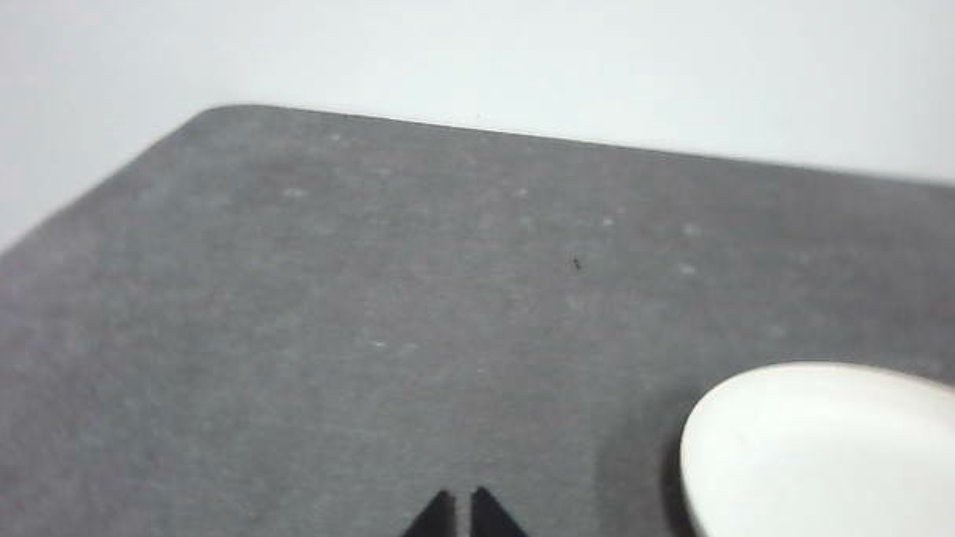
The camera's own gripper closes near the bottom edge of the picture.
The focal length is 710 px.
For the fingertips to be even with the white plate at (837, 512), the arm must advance 15.2 centimetres.
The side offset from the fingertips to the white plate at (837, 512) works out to 15.6 centimetres right.
